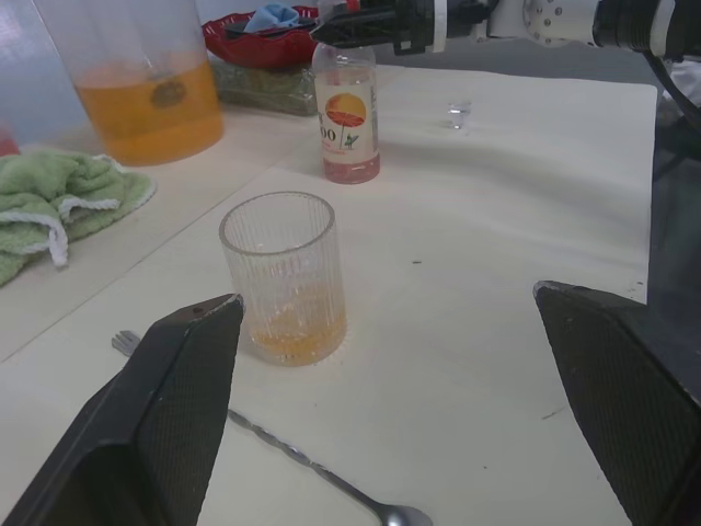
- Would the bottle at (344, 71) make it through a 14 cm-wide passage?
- Yes.
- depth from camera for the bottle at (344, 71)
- From the lens, the bottle at (344, 71) is about 15.6 in away.
